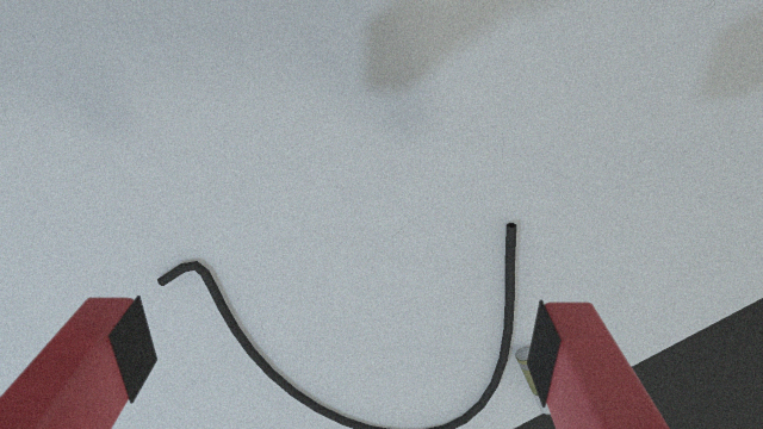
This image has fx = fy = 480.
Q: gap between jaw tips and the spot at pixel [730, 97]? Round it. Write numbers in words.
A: Eight inches
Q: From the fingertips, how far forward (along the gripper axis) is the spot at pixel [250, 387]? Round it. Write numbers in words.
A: Four inches
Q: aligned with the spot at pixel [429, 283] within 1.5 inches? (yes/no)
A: No
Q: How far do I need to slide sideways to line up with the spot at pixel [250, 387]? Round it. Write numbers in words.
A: Left: three inches
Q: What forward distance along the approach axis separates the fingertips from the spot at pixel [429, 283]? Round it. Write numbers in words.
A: Four inches
